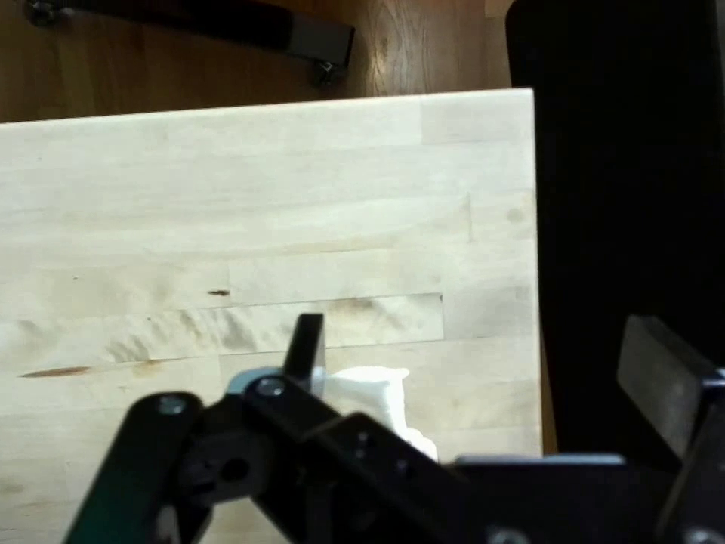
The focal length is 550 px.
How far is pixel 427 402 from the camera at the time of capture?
0.903 feet

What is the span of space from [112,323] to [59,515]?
106mm

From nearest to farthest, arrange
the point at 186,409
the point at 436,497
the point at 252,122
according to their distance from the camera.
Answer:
the point at 436,497 → the point at 186,409 → the point at 252,122

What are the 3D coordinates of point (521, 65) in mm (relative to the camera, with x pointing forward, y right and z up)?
(1116, 321, 417)

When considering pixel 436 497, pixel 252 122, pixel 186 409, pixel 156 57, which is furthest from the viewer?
pixel 156 57

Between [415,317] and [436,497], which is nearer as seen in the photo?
[436,497]

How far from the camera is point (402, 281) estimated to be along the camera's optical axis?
0.266 m

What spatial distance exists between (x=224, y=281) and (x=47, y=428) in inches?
4.61

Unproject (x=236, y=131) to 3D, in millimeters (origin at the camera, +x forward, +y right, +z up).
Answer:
(256, -58, 65)

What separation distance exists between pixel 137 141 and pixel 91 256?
0.059 metres

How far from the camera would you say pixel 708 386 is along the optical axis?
12.2cm

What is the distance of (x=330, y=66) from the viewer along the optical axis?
109.5 cm

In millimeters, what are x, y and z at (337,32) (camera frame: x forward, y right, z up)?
(1063, -47, 459)

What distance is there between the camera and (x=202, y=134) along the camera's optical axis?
0.840ft

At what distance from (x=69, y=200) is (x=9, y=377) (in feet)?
0.306

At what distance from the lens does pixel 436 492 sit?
7.8cm

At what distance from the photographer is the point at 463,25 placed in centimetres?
116.4

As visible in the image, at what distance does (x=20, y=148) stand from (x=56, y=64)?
107.0 centimetres

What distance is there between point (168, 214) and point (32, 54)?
1135mm

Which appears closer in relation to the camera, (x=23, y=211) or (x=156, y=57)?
(x=23, y=211)

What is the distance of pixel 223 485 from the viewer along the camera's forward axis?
11.3cm

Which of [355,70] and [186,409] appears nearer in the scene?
[186,409]

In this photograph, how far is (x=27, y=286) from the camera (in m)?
0.266
